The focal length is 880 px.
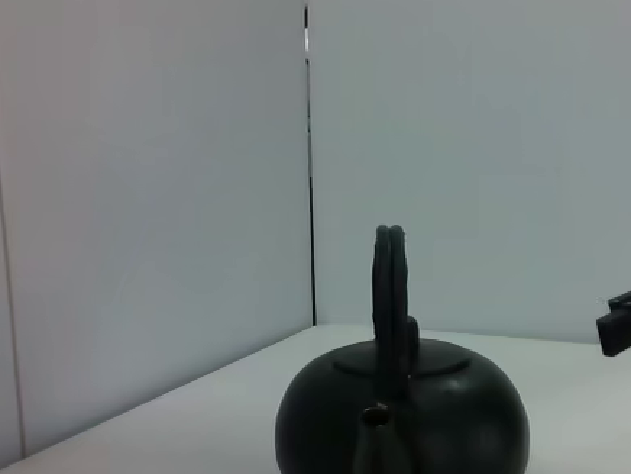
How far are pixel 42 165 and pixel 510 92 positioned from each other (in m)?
0.457

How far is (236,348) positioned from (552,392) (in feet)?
0.998

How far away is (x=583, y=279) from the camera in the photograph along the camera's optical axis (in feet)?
2.798

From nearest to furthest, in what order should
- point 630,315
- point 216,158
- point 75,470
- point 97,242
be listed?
point 630,315 < point 75,470 < point 97,242 < point 216,158

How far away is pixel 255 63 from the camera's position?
0.856 m

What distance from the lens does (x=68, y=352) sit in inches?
25.22

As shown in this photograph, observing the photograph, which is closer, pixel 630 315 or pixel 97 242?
pixel 630 315

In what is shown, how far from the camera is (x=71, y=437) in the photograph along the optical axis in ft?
2.118

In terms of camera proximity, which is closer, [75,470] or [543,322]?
[75,470]

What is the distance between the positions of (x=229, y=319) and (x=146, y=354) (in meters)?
0.125

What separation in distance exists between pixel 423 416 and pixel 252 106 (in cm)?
48.9

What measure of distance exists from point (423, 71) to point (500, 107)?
88 mm

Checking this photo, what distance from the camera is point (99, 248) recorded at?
26.21 inches

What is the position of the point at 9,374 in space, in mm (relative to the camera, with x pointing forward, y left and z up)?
(594, 205, -92)

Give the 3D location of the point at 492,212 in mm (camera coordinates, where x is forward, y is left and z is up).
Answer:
(885, -178, 25)

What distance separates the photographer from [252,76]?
852 millimetres

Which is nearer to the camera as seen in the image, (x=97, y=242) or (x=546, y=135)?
(x=97, y=242)

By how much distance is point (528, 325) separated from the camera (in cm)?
88.5

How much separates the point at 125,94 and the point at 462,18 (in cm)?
35.7

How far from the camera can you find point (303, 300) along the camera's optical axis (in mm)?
965

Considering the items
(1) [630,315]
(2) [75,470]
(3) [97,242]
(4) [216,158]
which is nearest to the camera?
(1) [630,315]

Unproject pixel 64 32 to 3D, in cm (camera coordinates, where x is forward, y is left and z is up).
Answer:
(62.7, 17.3, 14.1)

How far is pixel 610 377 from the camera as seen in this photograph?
0.731m
